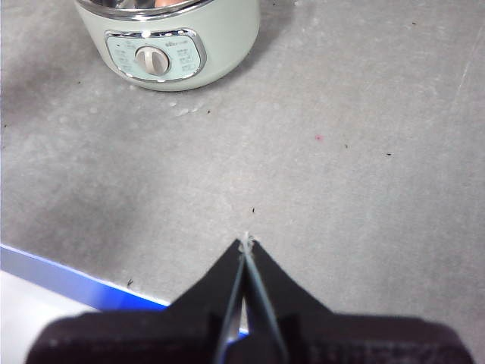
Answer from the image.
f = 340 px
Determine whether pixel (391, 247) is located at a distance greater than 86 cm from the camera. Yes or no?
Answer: No.
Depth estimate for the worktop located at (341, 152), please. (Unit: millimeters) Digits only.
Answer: 436
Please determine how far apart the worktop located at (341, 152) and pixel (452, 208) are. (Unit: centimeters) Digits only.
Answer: 14
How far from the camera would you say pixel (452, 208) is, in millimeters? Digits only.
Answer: 391
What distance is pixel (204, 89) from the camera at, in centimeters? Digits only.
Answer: 50
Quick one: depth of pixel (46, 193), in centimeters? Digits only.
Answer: 44
